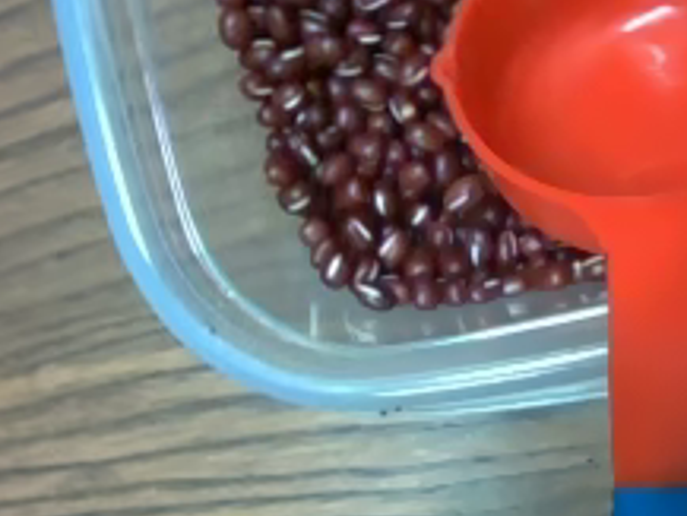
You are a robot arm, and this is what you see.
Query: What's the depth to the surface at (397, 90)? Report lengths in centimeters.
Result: Maybe 19.6 centimetres.
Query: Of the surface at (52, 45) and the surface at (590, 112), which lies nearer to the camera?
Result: The surface at (590, 112) is closest.
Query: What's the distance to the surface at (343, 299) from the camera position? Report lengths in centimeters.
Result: The depth is 19.6 centimetres.
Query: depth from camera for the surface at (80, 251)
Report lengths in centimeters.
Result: About 25.4 centimetres from the camera.
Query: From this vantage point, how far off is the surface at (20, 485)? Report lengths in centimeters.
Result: About 25.9 centimetres from the camera.
